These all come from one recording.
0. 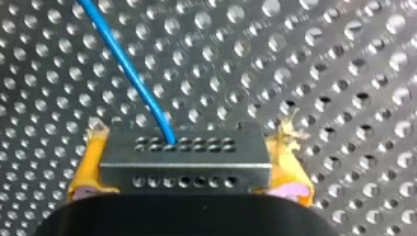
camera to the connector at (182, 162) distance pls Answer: 11.1 cm
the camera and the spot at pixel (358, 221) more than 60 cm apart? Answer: no
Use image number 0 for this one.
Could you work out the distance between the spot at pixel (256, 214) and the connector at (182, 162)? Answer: 3.2 cm
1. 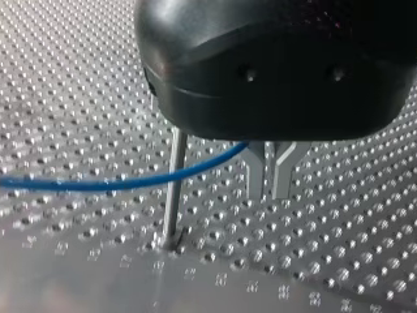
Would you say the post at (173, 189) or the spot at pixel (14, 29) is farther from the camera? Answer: the spot at pixel (14, 29)
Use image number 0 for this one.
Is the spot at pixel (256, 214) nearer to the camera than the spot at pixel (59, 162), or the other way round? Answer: the spot at pixel (256, 214)
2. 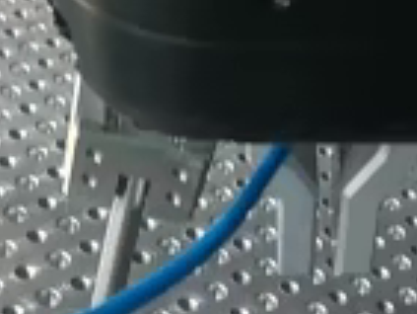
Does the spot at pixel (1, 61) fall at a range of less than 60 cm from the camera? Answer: yes
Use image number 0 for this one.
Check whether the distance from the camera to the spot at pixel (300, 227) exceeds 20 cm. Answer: no
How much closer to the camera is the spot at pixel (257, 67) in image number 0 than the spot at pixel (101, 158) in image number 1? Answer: 6.2 cm
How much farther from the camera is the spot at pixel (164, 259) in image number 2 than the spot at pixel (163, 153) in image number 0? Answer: 23.5 cm
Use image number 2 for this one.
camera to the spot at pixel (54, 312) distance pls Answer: 31.6 cm
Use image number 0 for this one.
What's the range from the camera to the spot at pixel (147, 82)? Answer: 29.6 cm
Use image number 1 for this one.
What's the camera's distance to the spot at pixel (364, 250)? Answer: 28.3 cm
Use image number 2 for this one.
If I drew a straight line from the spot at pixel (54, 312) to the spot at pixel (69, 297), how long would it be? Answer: 0.9 cm
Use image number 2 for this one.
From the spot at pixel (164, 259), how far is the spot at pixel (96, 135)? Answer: 16.1 cm
